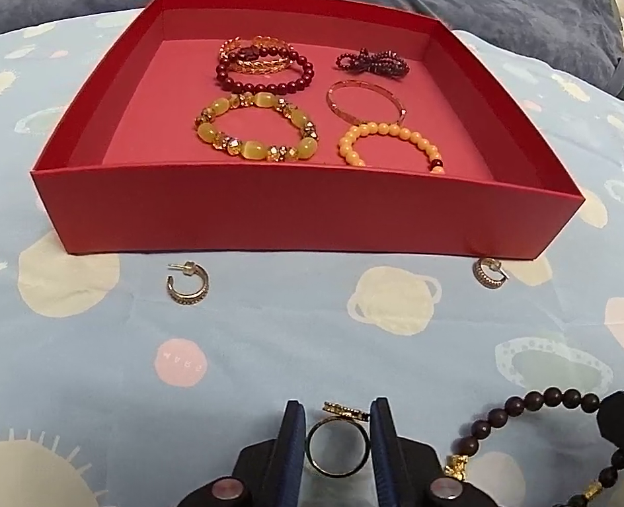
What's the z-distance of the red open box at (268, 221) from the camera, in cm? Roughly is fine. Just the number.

16

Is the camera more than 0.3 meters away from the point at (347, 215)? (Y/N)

N

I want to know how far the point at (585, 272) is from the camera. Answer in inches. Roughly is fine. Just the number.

8

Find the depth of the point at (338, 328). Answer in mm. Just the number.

159

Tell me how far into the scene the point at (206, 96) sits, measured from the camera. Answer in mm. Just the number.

252

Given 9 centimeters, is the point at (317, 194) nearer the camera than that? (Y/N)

N

